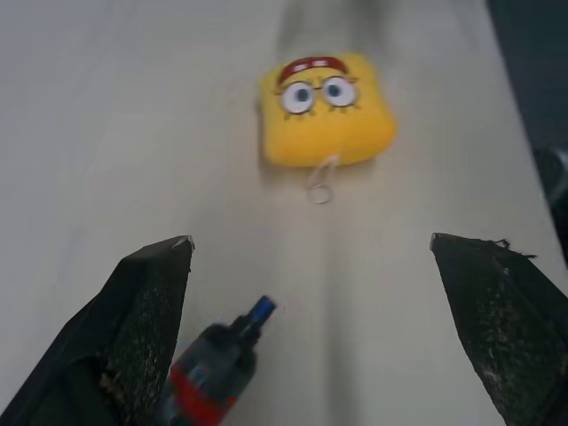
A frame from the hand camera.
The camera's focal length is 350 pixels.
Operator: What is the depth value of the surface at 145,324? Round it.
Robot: By my estimate, the surface at 145,324 is 0.07 metres from the camera.
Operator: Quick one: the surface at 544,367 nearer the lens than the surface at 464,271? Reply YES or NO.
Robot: YES
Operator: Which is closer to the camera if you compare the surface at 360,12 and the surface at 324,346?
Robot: Of the two, the surface at 360,12 and the surface at 324,346, the one nearest the camera is the surface at 324,346.
